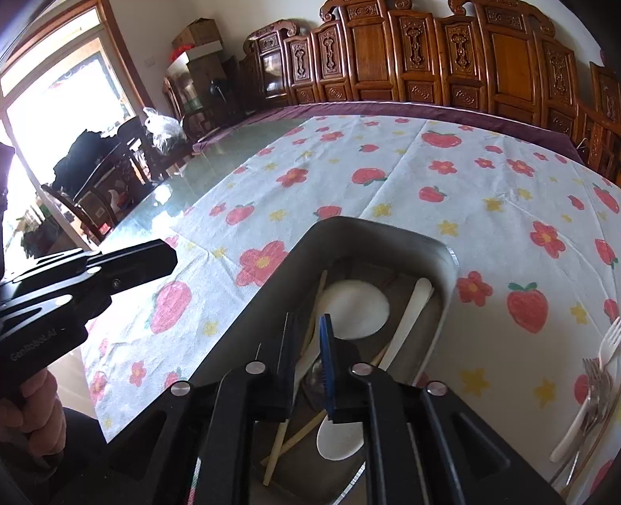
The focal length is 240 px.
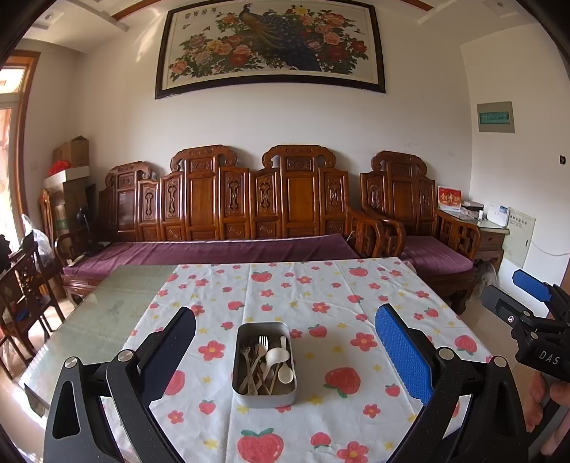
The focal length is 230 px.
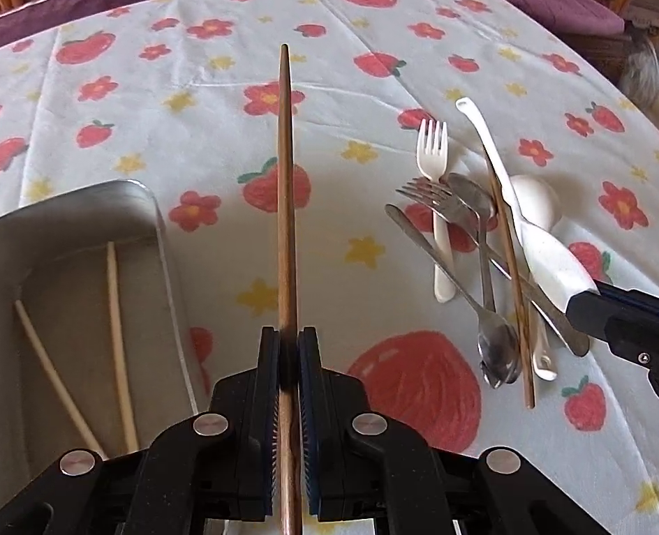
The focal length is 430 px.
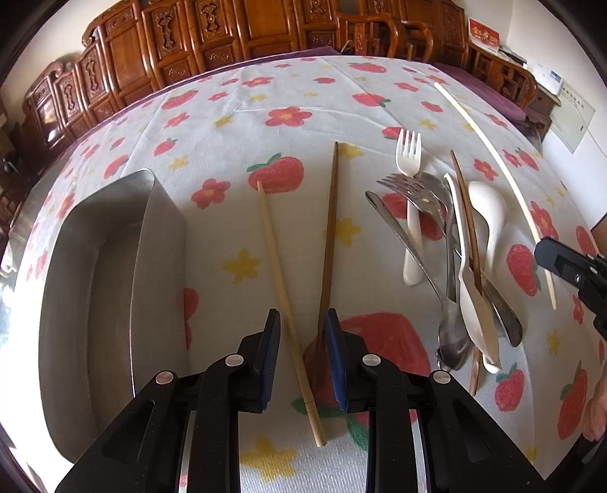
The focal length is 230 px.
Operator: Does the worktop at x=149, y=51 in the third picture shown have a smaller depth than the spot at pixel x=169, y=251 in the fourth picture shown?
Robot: no
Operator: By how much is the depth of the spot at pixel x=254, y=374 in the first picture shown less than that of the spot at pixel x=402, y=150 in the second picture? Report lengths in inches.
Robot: 58.3 inches
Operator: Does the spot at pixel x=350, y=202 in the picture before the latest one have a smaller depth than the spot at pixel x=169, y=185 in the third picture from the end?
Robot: yes
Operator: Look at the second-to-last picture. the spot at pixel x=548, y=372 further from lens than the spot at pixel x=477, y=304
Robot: no
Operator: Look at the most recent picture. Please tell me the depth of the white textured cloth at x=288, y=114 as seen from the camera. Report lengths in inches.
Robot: 9.6 inches
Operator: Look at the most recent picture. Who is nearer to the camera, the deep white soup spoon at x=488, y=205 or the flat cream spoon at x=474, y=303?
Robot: the flat cream spoon
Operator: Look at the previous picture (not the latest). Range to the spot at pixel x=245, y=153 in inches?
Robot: 12.5 inches
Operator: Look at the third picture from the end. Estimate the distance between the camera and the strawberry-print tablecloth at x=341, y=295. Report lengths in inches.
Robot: 27.9 inches
